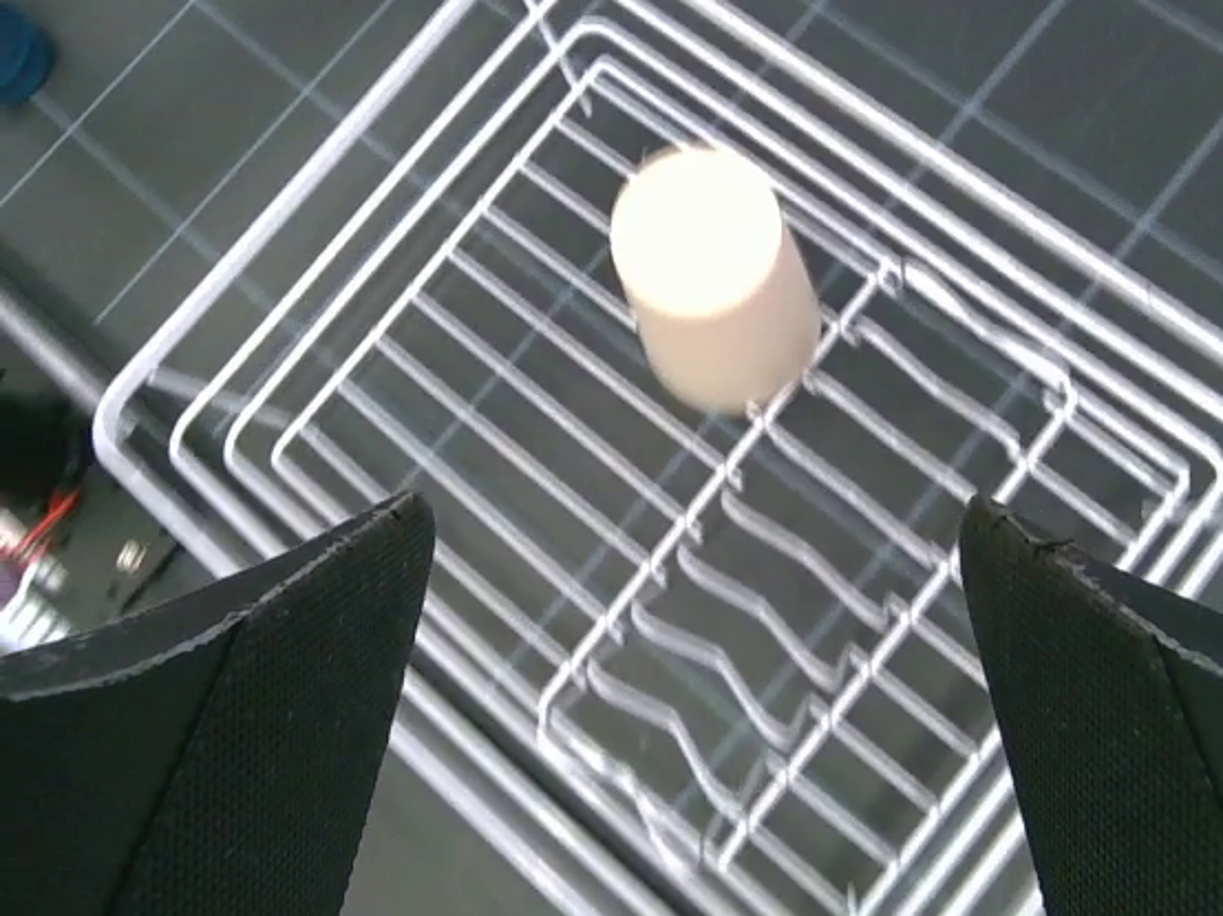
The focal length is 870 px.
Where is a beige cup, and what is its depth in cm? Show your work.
Pixel: (714, 277)
Endpoints: (631, 307), (796, 249)
Apparent size = √((796 - 631)² + (307 - 249)²) = 175 px
Physical size ≈ 6.2 cm
Depth = focal length × physical size / apparent size = 870 × 6.2 / 175 = 30.8 cm
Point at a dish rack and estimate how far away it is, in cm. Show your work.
Pixel: (703, 608)
Endpoints: (518, 738), (937, 148)
Apparent size = √((937 - 518)² + (738 - 148)²) = 724 px
Physical size ≈ 36.2 cm
Depth = focal length × physical size / apparent size = 870 × 36.2 / 724 = 43.5 cm
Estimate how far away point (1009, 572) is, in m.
0.12
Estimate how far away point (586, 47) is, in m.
0.49
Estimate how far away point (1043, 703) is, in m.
0.11
